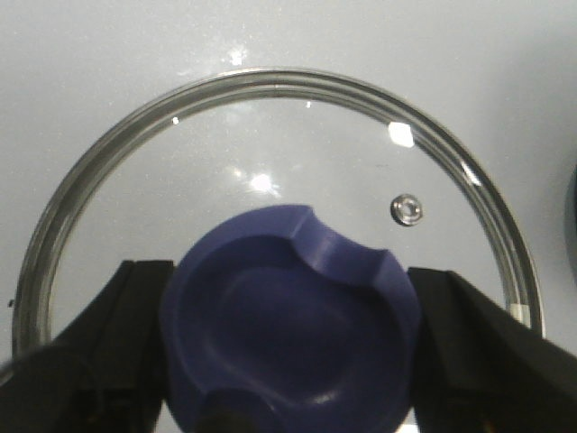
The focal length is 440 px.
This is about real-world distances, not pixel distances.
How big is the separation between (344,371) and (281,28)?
0.205m

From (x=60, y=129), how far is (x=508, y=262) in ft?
0.693

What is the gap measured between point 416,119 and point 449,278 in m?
0.094

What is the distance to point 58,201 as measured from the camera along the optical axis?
0.156m

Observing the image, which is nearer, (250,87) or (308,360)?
(308,360)

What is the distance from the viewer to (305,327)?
0.301ft

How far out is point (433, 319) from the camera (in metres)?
0.093

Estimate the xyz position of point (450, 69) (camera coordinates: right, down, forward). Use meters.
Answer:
(0.090, -0.073, 0.251)

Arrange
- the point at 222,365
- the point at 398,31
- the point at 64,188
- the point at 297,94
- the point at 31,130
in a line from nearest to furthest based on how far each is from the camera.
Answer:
the point at 222,365 → the point at 64,188 → the point at 297,94 → the point at 31,130 → the point at 398,31

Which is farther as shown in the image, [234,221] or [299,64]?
[299,64]

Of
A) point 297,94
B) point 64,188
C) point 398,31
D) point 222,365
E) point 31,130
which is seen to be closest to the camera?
point 222,365

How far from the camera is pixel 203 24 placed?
244mm

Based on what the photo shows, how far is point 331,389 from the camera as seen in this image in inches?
3.54

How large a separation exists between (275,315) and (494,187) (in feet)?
0.382

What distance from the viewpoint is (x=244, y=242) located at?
0.089 metres

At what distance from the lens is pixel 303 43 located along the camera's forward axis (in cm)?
24.7

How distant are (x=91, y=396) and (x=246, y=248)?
1.44 inches

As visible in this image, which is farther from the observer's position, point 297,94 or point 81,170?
point 297,94

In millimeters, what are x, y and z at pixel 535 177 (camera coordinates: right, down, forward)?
(134, -11, 243)

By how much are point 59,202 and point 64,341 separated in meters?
0.088

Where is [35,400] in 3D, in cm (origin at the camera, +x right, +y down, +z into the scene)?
(-3.8, 3.0, 6.7)

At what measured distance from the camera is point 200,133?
22.8 centimetres

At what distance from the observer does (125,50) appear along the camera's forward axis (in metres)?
0.237
